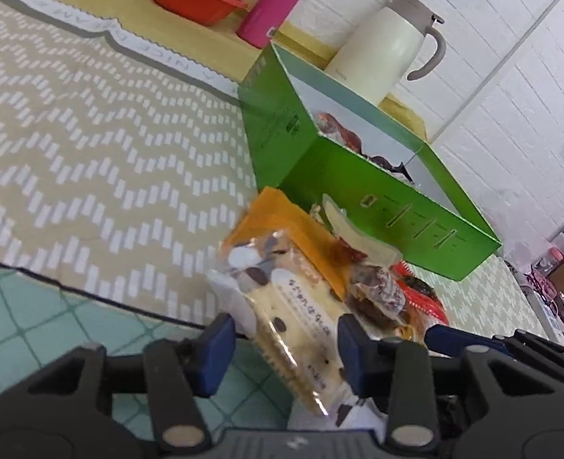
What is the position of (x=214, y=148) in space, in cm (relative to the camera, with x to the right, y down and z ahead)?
(-5.4, -6.4, 30.2)

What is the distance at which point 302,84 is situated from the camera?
1.420 feet

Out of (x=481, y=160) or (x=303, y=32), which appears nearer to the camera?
(x=303, y=32)

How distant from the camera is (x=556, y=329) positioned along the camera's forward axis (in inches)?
32.89

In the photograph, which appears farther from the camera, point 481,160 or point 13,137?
point 481,160

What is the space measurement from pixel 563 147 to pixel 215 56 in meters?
1.139

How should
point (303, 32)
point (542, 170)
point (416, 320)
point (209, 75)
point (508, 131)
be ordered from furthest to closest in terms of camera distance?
point (542, 170) → point (508, 131) → point (303, 32) → point (209, 75) → point (416, 320)

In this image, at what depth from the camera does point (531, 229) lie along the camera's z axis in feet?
4.122

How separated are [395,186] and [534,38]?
0.845m

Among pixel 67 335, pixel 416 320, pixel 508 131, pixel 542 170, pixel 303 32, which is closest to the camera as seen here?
pixel 67 335

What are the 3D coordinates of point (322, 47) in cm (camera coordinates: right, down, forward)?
(8.0, -37.5, 74.0)

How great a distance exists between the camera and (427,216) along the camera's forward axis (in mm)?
323

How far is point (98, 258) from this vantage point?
0.170 meters

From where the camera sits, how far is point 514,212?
105.5 cm

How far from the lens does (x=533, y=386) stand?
0.068m

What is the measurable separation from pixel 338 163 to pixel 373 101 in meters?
0.518

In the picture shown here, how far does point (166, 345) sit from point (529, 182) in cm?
131.6

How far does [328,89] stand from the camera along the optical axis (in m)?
0.442

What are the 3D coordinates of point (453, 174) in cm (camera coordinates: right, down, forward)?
(48.6, -15.7, 102.5)

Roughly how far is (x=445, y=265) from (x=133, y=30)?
1.417 ft

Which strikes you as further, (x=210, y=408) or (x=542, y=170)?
(x=542, y=170)

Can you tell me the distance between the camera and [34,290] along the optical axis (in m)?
0.137

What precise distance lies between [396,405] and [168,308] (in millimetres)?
132
